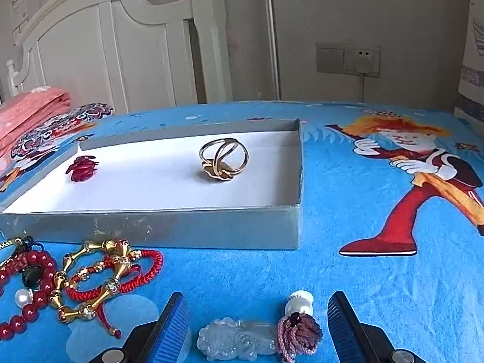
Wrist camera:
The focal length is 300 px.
Q1. If a divider is placed between the red ornament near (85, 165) and the pink tassel, on which side of it in the image does the pink tassel end up, left or right?
A) left B) right
A1. B

Q2. If a torch held at the camera lights two identical objects, which ends up lit more weakly, the pearl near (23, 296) or the red ornament?
A) the pearl B) the red ornament
A2. B

Q3. Would the pearl lead if the red ornament and the pearl got reeled in toward the camera together?
A) no B) yes
A3. B

Q4. Would lifting the red ornament straight up in the picture leave it on the left side of the image?
A) no B) yes
A4. B

Q5. Suppose a pointer is wrongly resting on the pearl instead of the pink tassel. To fix it, should it slide left or right in the picture?
A) right B) left
A5. A

